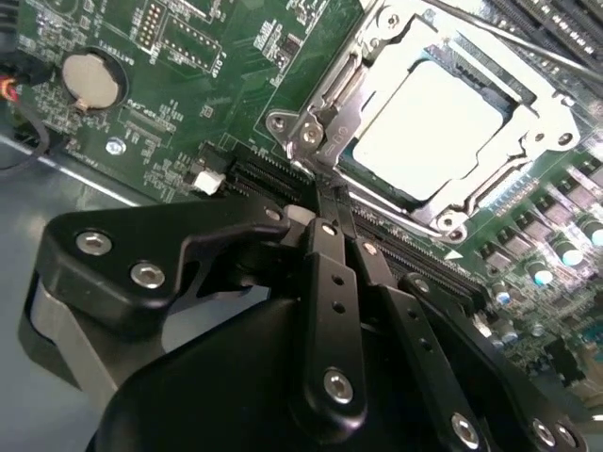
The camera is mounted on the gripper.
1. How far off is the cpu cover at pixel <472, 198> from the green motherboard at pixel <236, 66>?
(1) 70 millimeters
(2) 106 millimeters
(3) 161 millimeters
2
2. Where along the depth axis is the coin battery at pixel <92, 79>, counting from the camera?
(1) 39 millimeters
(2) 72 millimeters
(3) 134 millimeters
3
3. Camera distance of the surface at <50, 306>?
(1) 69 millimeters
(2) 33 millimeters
1
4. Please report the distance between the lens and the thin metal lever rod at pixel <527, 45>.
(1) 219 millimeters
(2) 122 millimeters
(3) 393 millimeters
2
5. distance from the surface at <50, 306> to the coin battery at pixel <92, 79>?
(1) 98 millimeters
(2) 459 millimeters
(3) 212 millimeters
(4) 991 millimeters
1
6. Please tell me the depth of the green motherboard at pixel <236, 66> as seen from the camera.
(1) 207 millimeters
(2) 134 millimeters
2
